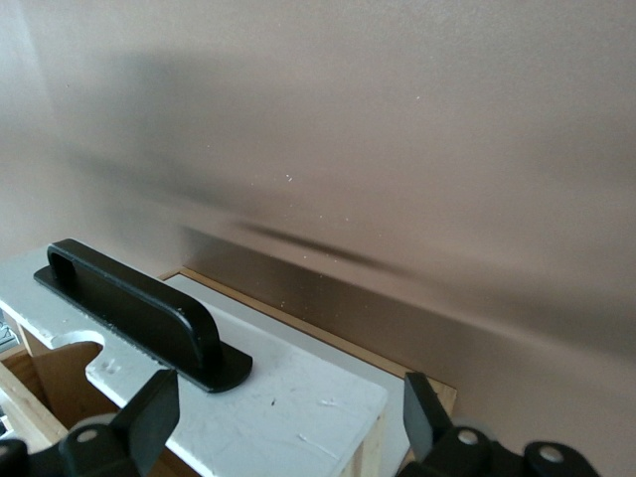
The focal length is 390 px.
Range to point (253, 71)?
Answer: 0.298 meters
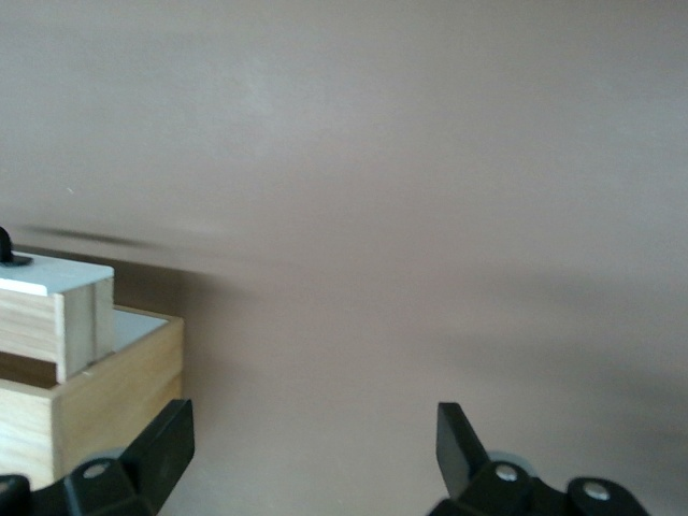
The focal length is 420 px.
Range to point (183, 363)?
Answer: 0.557 meters
